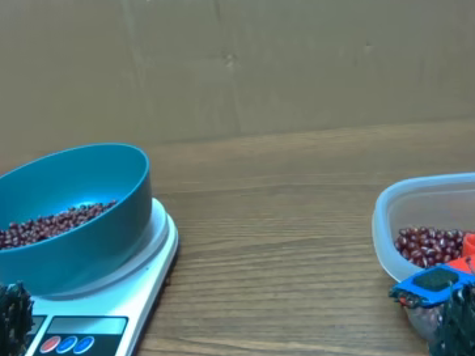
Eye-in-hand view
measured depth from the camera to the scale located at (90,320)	328 mm
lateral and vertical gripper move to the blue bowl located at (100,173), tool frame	143 mm to the left and 128 mm down
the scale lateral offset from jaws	115 mm to the left
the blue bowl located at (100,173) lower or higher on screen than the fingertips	higher
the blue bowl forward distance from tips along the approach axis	316 mm
